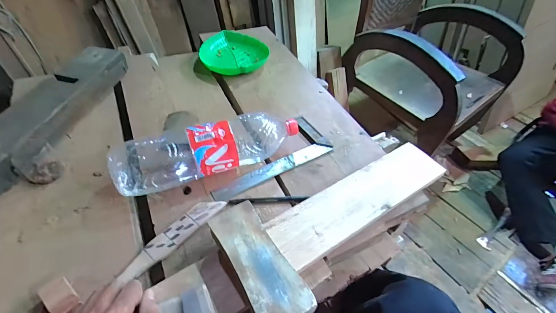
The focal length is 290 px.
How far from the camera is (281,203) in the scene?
1.583 feet

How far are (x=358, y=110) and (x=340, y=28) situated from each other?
0.47 metres

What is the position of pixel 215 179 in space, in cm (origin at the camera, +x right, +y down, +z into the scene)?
(-10.9, 4.1, 50.5)

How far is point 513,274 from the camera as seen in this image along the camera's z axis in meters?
1.09

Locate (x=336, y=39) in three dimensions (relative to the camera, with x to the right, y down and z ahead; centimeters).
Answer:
(30.7, -61.7, 150.6)

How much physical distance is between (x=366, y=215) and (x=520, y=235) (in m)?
1.16

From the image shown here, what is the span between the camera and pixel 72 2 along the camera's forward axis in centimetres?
73.7

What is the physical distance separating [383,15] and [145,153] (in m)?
1.24

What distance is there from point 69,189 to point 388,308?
0.52 metres

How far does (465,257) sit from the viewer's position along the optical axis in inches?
45.24

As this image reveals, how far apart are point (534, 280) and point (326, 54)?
1.19m

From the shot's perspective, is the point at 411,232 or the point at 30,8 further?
the point at 411,232

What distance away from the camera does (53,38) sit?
0.73m

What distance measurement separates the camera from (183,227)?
43.5 cm

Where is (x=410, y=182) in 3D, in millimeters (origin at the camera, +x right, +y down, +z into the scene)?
(229, 46, 495)

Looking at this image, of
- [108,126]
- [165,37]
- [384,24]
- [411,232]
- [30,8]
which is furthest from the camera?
[384,24]

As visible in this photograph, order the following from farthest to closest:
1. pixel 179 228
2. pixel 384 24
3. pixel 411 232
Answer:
pixel 384 24, pixel 411 232, pixel 179 228

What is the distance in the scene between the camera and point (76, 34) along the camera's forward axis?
75.8 centimetres

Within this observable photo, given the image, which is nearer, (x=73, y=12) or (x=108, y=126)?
(x=108, y=126)

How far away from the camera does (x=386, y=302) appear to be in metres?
0.38

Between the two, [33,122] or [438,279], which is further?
[438,279]

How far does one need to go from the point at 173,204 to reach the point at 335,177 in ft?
0.94

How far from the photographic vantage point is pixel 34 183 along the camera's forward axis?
474 millimetres
